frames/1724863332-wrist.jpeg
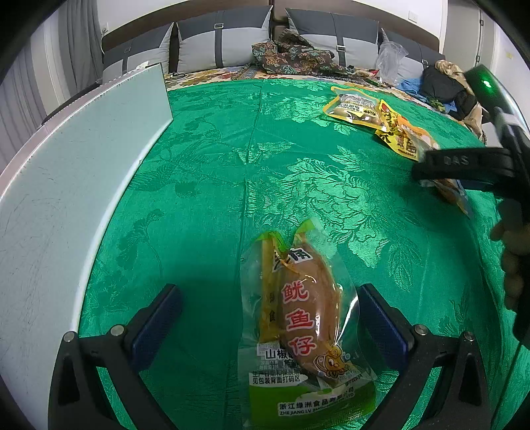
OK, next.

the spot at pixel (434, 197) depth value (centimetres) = 16.1
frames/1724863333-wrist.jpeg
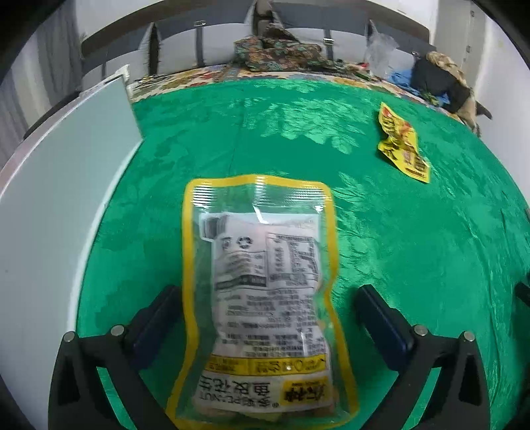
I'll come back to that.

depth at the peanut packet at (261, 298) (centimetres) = 9.1
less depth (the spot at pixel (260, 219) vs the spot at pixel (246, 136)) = spot at pixel (260, 219)
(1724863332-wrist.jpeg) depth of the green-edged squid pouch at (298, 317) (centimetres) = 8.0
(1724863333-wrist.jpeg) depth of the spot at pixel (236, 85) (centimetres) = 33.0
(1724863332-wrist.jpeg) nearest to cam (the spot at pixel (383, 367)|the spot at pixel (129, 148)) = spot at pixel (383, 367)
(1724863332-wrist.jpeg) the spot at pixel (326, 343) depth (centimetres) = 7.4
